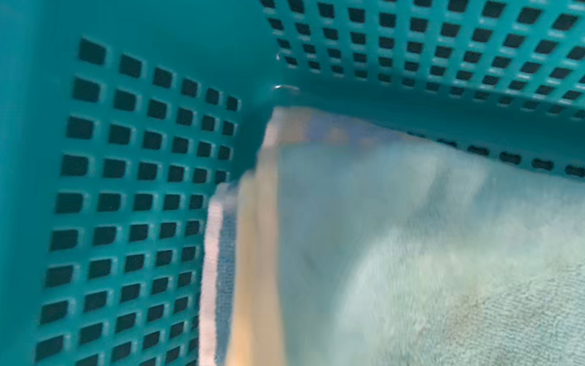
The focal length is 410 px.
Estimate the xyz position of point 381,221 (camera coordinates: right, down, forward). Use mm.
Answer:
(34, 14, 149)

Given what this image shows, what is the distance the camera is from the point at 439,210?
145 mm

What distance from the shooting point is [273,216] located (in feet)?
0.528

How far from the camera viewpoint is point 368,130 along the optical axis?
16.4cm

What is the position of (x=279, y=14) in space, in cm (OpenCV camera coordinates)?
(-0.3, -5.6, 14.8)

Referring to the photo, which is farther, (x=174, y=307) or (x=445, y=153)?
(x=174, y=307)

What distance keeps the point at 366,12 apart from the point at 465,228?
7.9 centimetres

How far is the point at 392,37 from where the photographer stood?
14.2cm

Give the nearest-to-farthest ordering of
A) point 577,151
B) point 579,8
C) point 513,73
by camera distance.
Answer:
1. point 579,8
2. point 513,73
3. point 577,151

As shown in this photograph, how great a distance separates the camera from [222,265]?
175 mm

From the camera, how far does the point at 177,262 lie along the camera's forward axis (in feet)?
0.595

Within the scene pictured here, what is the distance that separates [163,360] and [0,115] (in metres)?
0.115

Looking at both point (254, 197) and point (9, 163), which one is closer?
point (9, 163)

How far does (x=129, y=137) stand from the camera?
14.9 centimetres

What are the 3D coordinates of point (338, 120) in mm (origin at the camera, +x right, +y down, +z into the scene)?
(21, -24, 172)

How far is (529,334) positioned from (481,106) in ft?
0.295

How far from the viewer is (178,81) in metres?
0.160

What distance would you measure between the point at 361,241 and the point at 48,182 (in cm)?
9.7

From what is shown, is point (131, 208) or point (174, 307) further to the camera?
point (174, 307)

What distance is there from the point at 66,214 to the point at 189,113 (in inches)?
2.23

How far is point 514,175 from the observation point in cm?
14.1

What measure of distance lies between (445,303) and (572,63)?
0.092 metres

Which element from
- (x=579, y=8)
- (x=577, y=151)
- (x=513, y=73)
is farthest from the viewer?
(x=577, y=151)
